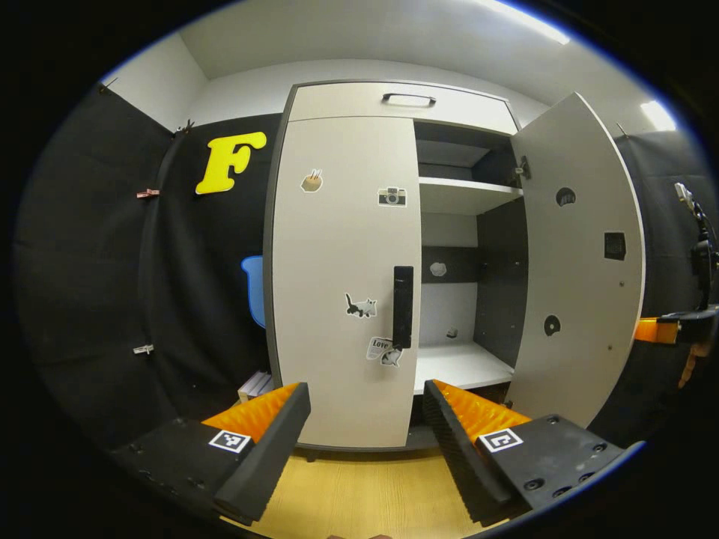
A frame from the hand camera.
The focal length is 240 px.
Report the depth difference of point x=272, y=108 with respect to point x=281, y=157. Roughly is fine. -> It's 380 millimetres farther away.
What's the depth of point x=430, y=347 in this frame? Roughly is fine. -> I'd say 649 millimetres.
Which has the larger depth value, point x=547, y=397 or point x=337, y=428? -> Probably point x=337, y=428.
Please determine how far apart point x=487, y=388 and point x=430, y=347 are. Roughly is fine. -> Straight line: 243 millimetres.
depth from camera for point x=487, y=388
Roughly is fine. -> Roughly 423 millimetres from the viewpoint.
